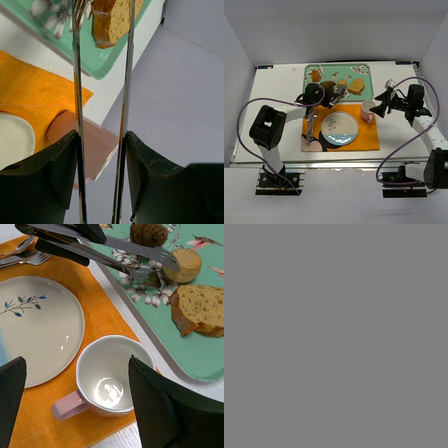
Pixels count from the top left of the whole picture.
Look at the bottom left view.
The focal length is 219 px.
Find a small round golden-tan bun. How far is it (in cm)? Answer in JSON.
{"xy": [186, 264], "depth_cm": 37.6}
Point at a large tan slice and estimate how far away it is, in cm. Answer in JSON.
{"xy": [211, 308], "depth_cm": 34.9}
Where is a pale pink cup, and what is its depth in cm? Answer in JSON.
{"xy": [111, 374], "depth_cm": 31.0}
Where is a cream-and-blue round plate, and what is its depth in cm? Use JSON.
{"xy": [20, 329], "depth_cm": 36.4}
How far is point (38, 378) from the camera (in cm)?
32.7
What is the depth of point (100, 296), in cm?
38.6
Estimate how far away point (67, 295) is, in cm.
38.8
